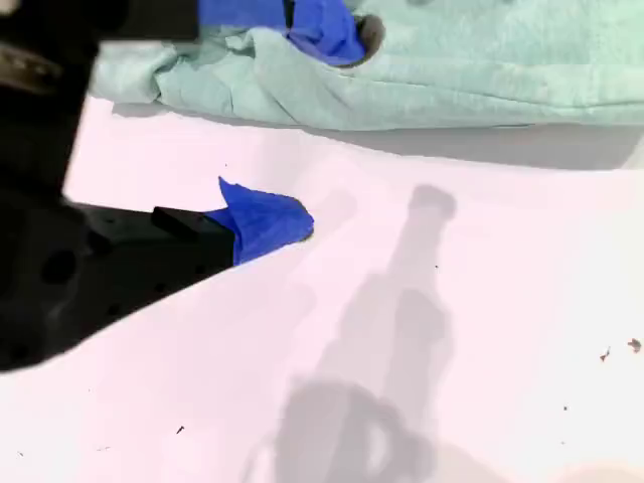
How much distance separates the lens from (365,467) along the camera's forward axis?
5.45 inches

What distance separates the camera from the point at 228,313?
0.194 meters

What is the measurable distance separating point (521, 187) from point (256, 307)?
0.401 feet

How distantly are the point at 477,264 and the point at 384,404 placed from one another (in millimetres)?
60

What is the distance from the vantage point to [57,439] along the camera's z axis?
24.0cm

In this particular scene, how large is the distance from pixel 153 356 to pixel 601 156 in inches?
8.70

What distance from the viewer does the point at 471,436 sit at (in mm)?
124

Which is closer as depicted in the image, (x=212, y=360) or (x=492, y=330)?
(x=492, y=330)

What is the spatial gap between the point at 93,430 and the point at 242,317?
123 mm

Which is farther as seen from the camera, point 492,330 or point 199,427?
point 199,427

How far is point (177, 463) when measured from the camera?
0.184 m

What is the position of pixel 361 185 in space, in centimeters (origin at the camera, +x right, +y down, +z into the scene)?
(1.6, -2.7, 17.2)

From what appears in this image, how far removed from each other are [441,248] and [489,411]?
5.6cm

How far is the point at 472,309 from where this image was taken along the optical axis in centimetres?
13.4

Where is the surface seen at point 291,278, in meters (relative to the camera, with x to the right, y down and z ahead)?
(-0.015, 0.014, 0.180)

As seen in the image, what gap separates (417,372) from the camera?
13.9cm

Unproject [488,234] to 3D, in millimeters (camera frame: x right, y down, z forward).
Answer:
(56, -4, 136)

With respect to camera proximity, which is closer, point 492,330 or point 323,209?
point 492,330

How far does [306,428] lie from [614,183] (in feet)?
0.447

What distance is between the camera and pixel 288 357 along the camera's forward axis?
169mm

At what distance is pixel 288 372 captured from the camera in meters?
0.167
